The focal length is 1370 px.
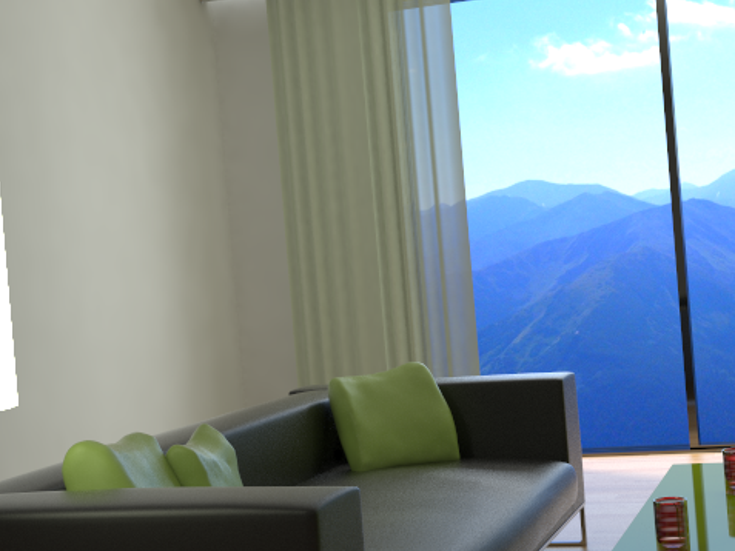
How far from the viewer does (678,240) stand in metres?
6.79

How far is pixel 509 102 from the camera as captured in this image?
13.0m

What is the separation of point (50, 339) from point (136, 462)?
113 inches

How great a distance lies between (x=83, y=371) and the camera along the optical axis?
19.7ft

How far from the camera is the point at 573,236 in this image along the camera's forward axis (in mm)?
12971

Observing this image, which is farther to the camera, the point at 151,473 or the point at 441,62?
the point at 441,62

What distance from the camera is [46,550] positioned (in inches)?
103

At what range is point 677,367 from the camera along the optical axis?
12.8 meters

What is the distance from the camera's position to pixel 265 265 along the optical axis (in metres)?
7.50

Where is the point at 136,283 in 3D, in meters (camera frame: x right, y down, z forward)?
(-1.10, 0.04, 6.52)

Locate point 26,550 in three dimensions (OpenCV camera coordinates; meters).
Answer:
(-0.65, 0.52, 2.62)

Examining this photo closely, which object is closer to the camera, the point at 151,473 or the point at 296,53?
the point at 151,473

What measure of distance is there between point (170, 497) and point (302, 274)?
4.68m

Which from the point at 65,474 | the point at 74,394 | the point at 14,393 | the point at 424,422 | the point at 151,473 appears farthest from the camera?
the point at 74,394

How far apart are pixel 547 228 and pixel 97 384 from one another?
7.53 metres

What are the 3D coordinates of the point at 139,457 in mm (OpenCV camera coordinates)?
(-515, 413, 3098)

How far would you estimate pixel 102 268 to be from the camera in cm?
623

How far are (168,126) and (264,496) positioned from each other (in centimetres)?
463

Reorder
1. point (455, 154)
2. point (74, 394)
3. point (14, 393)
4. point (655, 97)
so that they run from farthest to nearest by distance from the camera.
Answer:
point (655, 97) > point (455, 154) > point (74, 394) > point (14, 393)

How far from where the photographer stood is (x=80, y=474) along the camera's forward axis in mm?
2885

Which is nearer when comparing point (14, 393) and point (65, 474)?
point (14, 393)

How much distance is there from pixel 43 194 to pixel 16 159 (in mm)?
232

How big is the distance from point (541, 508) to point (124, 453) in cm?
144
